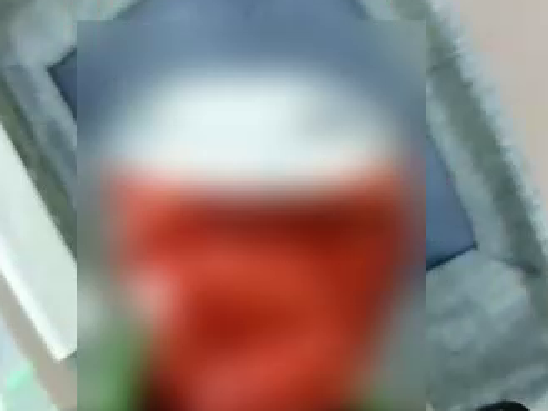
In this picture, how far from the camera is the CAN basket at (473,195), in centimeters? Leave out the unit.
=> 31.1
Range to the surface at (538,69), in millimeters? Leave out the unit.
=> 309
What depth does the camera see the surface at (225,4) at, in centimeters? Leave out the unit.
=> 30.8
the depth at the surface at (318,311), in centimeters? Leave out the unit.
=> 9.8
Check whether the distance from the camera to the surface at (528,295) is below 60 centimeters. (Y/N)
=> Y
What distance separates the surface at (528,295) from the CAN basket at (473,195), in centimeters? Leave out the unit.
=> 6.0
